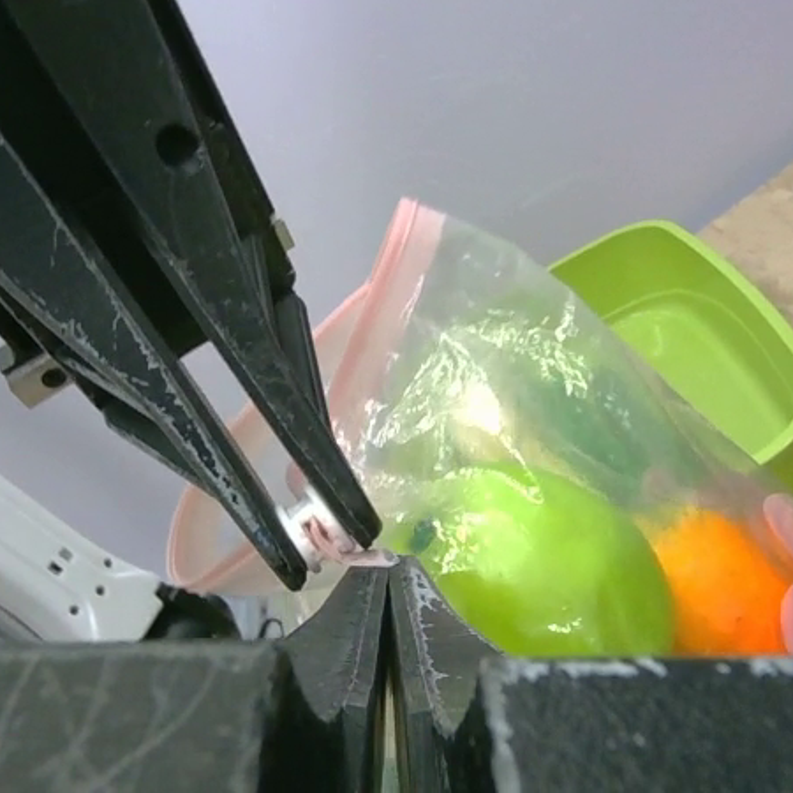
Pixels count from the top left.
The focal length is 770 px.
Input: Looking at the image, is the green apple at (538, 563) situated on the gripper's left or right?
Output: Right.
Input: tcp to the green apple at (538, 563) along the approach axis, how far
Answer in metres. Roughly is fine.
Output: 0.02m.
